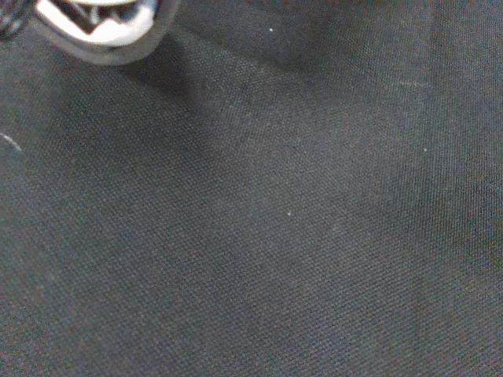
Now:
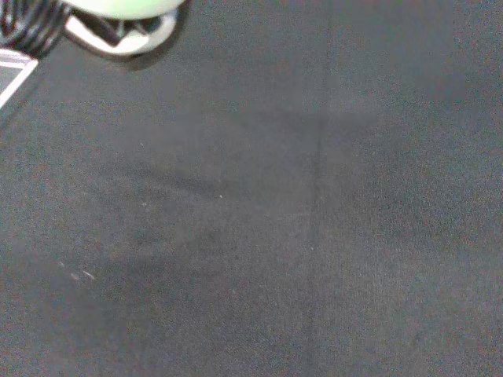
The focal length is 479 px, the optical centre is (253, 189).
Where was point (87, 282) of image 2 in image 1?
[3, 153]
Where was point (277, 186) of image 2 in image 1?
[365, 20]
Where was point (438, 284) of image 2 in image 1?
out of view
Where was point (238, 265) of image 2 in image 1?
[293, 162]
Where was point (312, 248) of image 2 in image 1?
[421, 148]
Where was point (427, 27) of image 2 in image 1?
out of view
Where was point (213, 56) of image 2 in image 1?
out of view
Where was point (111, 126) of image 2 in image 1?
out of view
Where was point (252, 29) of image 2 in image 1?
out of view
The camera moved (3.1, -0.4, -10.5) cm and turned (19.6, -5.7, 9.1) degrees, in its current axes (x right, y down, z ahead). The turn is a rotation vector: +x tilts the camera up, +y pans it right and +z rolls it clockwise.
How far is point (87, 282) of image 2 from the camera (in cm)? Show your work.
Same point in image 1: (3, 153)
Lens distortion: small
Corrected for the turn = (3, 153) rotated by (-19.6, 5.7, -9.1) degrees = (62, 354)
Disparity in y = 354 - 282 = 72 px
Pixels from centre = 354 - 189 = 165 px
Depth = (focal length * move down - pixels from centre * move ahead) / disparity = (479 * (-0.4) - 165 * (-10.5)) / 72 = (-191.6 - (-1732.5)) / 72 = 1540.9 / 72 = 21.4 cm
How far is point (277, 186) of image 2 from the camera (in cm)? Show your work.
Same point in image 1: (365, 20)
Lens distortion: small
Corrected for the turn = (365, 20) rotated by (-19.6, 5.7, -9.1) degrees = (393, 169)
Disparity in x = 393 - 277 = 116 px
Pixels from centre = 393 - 253 = 140 px
Depth = (focal length * move right - pixels from centre * move ahead) / disparity = (479 * 3.1 - 140 * (-10.5)) / 116 = (1484.9 - (-1470)) / 116 = 2954.9 / 116 = 25.5 cm
